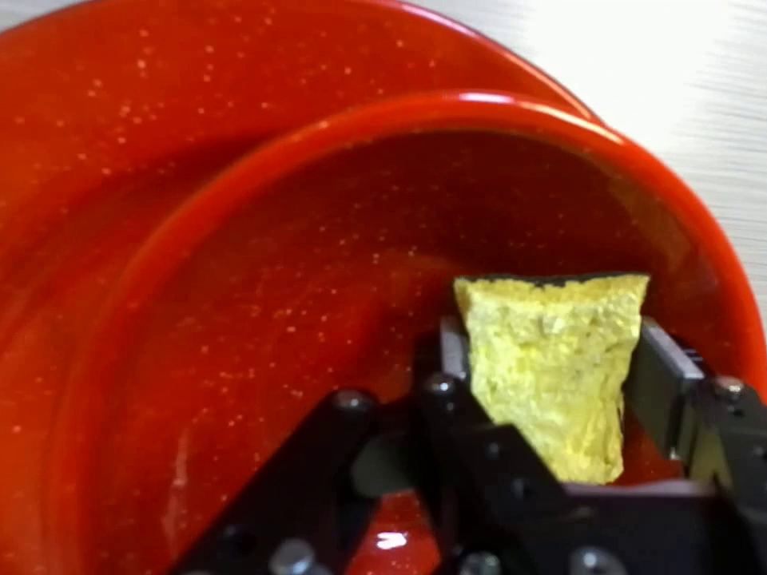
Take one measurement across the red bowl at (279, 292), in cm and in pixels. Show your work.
Real span ≈ 15.7 cm
Edges: (66, 393), (707, 211)
Apparent span = sqrt((707 - 66)^2 + (393 - 211)^2) = 666 px
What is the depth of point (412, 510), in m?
0.185
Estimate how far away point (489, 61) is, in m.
0.147
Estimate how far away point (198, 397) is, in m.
0.156
